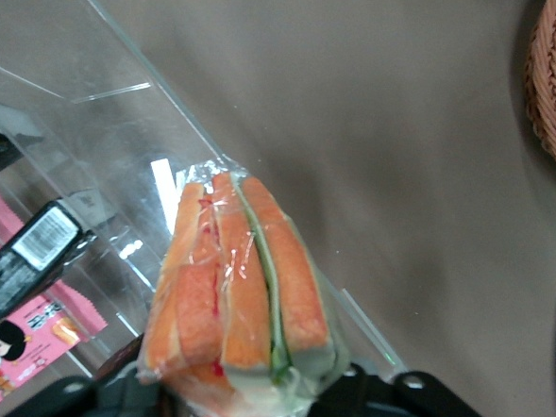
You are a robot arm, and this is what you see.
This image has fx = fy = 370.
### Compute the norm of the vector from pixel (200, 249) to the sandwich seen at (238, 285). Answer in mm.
Roughly 23 millimeters.

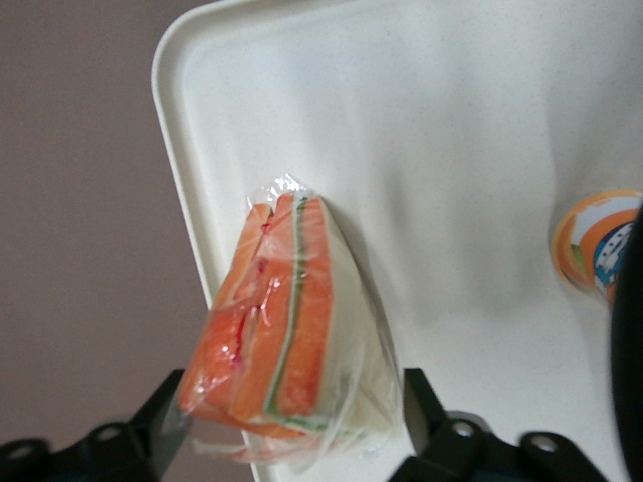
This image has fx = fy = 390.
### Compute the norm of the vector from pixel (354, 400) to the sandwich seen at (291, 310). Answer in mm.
Roughly 48 millimeters.

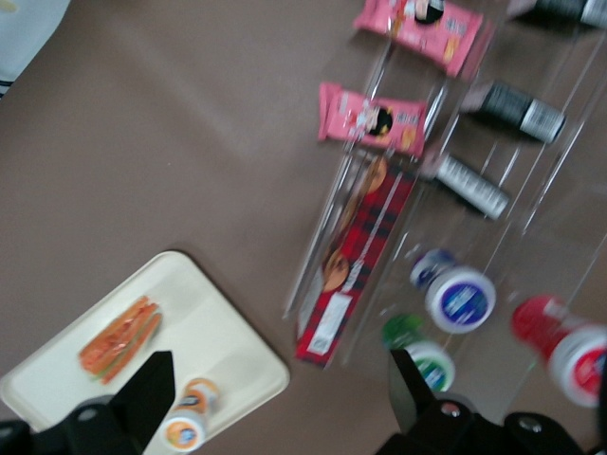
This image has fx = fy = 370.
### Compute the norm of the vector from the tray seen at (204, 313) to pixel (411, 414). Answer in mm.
Roughly 451 millimeters.

